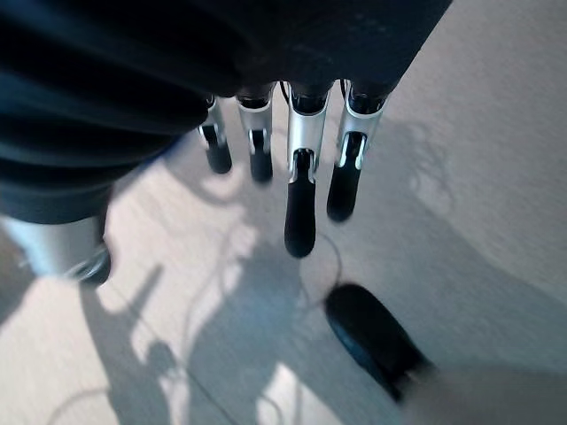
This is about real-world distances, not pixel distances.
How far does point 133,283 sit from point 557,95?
0.673 meters

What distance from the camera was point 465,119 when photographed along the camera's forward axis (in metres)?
0.407

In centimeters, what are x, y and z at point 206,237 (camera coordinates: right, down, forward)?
(-9.3, 1.8, 41.1)

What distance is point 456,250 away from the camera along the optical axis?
376mm

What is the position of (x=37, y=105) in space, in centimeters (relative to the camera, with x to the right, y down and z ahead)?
(-5.2, -2.7, 6.3)

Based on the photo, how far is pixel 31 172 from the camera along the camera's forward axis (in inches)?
3.72

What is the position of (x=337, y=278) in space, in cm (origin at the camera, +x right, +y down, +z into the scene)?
(9.4, 7.4, 38.8)

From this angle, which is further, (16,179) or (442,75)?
(442,75)

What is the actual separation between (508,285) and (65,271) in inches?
19.00

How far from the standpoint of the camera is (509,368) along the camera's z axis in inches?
13.44

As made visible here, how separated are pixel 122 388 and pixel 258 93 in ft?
1.357

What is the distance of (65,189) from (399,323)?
379 millimetres

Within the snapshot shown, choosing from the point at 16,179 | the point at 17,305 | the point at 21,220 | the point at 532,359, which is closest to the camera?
the point at 16,179

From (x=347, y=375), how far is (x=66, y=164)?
0.383 meters

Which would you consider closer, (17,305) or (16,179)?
(16,179)

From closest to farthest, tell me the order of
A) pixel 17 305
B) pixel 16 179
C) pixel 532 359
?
1. pixel 16 179
2. pixel 532 359
3. pixel 17 305

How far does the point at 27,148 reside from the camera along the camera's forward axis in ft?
0.259

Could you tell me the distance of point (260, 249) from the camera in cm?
40.3

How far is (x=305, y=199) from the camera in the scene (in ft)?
0.451

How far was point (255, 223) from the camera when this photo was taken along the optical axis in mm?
411

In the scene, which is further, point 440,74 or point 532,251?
point 440,74

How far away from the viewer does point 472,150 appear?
39.9 centimetres

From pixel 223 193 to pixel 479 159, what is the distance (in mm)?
370
